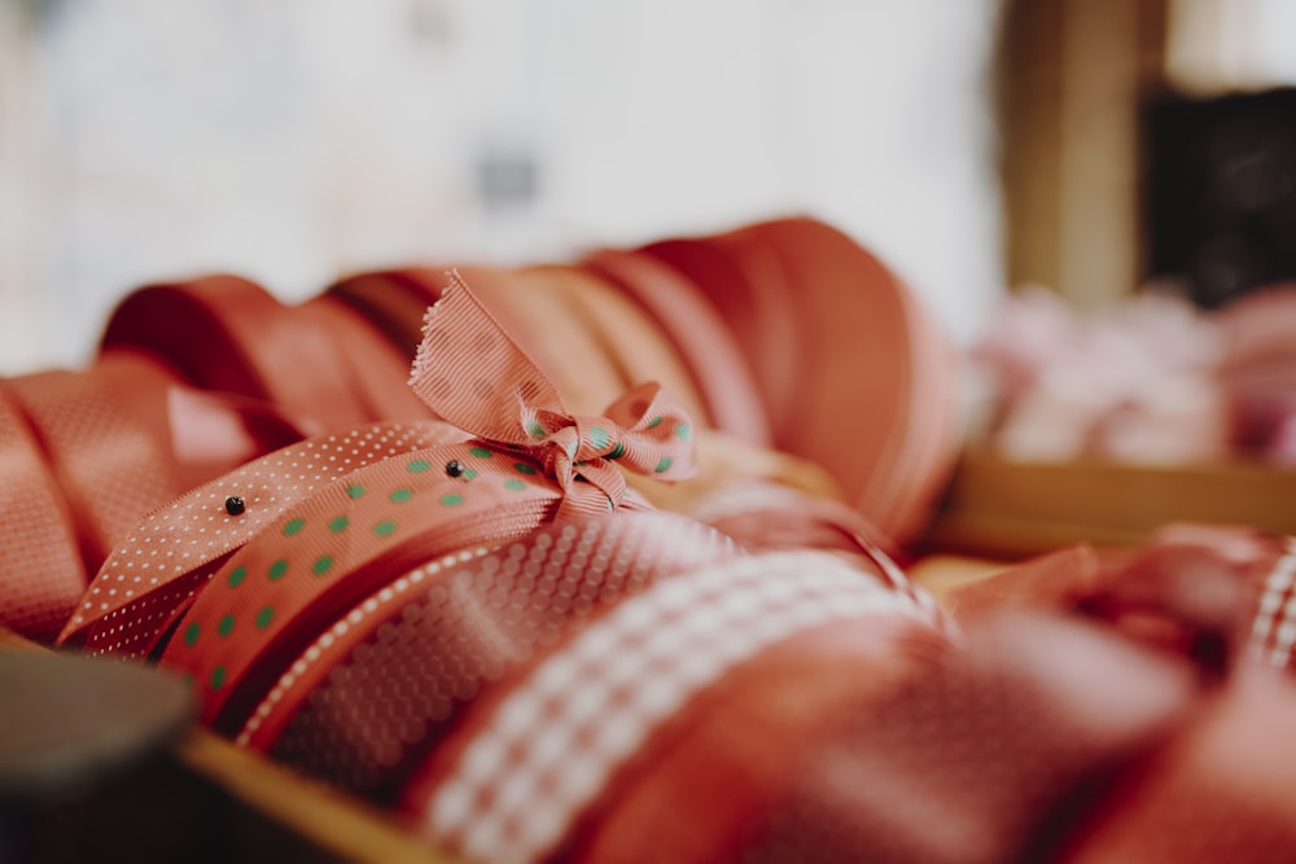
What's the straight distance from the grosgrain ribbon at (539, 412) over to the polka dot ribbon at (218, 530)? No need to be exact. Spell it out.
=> six centimetres
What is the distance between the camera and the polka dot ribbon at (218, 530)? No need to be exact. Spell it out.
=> twenty-four centimetres
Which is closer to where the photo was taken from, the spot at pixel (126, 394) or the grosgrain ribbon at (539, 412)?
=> the grosgrain ribbon at (539, 412)
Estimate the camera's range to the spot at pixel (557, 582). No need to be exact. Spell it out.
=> twenty-one centimetres
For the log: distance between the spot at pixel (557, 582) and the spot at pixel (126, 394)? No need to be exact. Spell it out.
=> thirteen centimetres
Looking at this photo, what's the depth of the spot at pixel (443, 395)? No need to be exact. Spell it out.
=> twenty-five centimetres
